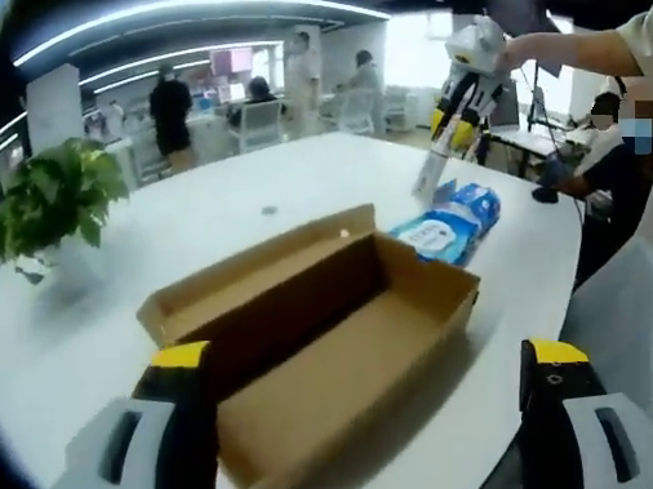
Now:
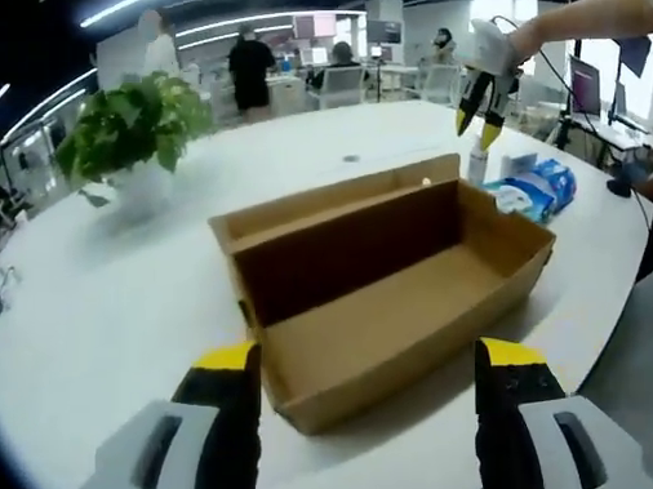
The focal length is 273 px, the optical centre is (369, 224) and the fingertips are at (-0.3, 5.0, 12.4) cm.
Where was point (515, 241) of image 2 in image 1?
[441, 287]
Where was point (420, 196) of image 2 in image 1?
[339, 255]
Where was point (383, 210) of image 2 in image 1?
[308, 273]
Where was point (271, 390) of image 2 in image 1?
[233, 473]
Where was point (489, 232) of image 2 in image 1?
[414, 279]
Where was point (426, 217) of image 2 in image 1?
[350, 271]
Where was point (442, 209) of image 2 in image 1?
[363, 262]
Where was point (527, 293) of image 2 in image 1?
[462, 329]
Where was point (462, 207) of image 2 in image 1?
[382, 258]
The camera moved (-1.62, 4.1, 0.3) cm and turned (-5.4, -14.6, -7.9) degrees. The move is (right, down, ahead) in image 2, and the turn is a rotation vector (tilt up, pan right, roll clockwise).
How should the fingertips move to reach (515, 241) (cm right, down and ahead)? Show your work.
In image 1: (441, 287)
Lens distortion: noticeable, but triangulation still works here
Without the rotation = (441, 287) rotated by (5.4, 14.6, 7.9) degrees = (511, 280)
Parallax in y = 280 - 241 = 39 px
Pixels from centre = 280 - 224 = 56 px
Depth = (focal length × move down - pixels from centre × move ahead) / parallax = (273 × 4.1 - 56 × 0.3) / 39 = (1119.3 - 16.8) / 39 = 1102.5 / 39 = 28.3 cm
Right of the camera ≈ 16.9 cm
Down from the camera ≈ 2.0 cm
Offset = (right, down, depth) - fingertips = (16.9, 2.0, 28.3) - (-0.3, 5.0, 12.4) = (17.2, -3.0, 15.9) cm
Would the fingertips close on that exact spot? no
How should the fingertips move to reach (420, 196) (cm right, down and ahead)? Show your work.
In image 1: (339, 255)
Lens distortion: small
Without the rotation = (339, 255) rotated by (5.4, 14.6, 7.9) degrees = (407, 230)
Parallax in y = 230 - 196 = 34 px
Pixels from centre = 230 - 224 = 6 px
Depth = (focal length × move down - pixels from centre × move ahead) / parallax = (273 × 4.1 - 6 × 0.3) / 34 = (1119.3 - 1.8) / 34 = 1117.5 / 34 = 32.9 cm
Right of the camera = (x - centre x) × depth / focal length = (420 - 369) × 32.9 / 273 = 6.1 cm
Down from the camera = (y - centre y) × depth / focal length = (196 - 224) × 32.9 / 273 = -3.4 cm
Offset = (right, down, depth) - fingertips = (6.1, -3.4, 32.9) - (-0.3, 5.0, 12.4) = (6.4, -8.4, 20.5) cm
Would the fingertips close on that exact spot? no
